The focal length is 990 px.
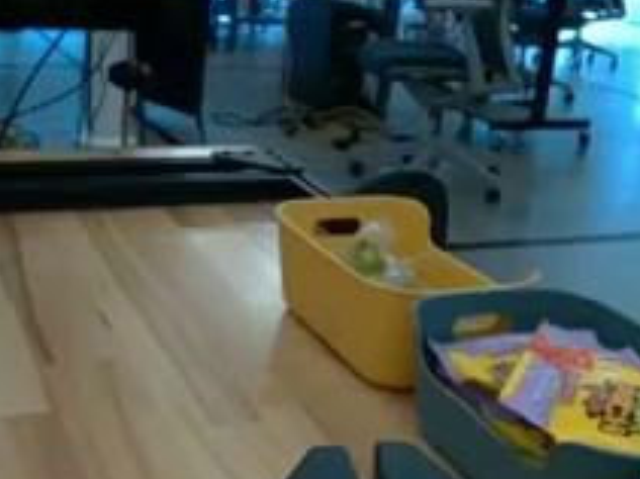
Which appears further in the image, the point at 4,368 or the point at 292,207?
the point at 292,207

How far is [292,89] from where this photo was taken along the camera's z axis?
4872 mm

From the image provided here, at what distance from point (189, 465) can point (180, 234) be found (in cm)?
31.7

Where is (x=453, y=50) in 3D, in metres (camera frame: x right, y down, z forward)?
(0.556, -0.798, 4.336)

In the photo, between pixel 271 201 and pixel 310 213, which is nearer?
pixel 310 213

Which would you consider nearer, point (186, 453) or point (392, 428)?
point (186, 453)

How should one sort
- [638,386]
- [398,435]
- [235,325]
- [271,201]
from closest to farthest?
[638,386]
[398,435]
[235,325]
[271,201]

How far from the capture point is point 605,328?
480 millimetres

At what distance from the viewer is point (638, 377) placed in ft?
1.379

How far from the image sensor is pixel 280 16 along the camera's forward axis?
4989mm

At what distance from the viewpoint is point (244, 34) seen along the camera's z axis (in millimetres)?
5050

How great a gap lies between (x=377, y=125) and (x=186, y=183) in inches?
157.24

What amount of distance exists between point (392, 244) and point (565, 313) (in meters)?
0.131

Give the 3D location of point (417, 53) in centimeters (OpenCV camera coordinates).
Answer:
(40.6, -79.5, 437.3)

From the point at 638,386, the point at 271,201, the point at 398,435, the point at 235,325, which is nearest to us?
the point at 638,386

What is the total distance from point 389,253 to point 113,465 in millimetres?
229

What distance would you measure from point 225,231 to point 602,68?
5159 millimetres

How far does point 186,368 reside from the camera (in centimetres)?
51.2

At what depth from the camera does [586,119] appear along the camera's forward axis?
511.2cm

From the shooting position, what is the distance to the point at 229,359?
0.525 metres

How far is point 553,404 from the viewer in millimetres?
394

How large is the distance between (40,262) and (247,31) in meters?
4.541

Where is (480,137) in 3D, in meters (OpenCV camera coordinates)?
(0.762, -0.481, 4.893)
